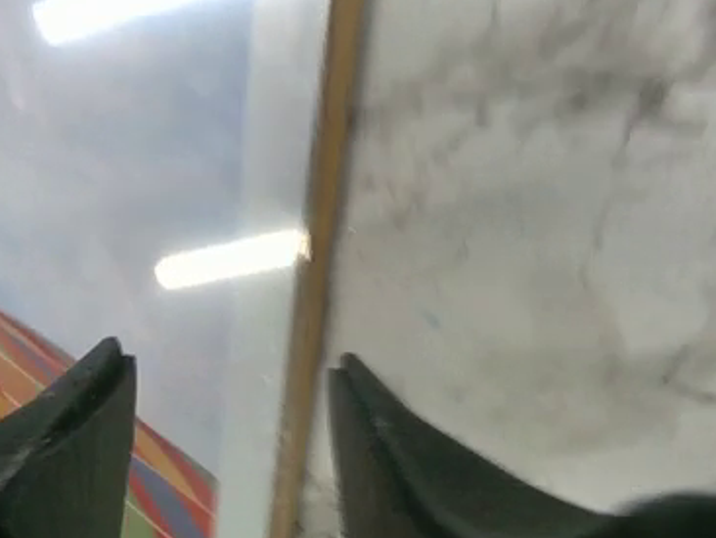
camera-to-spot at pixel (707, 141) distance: 0.168 meters
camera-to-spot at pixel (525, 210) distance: 0.181 meters
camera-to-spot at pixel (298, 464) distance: 0.220 meters
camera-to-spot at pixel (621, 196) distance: 0.176 meters
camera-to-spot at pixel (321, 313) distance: 0.200 meters
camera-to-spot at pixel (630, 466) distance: 0.201 meters
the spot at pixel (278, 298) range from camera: 0.201 meters
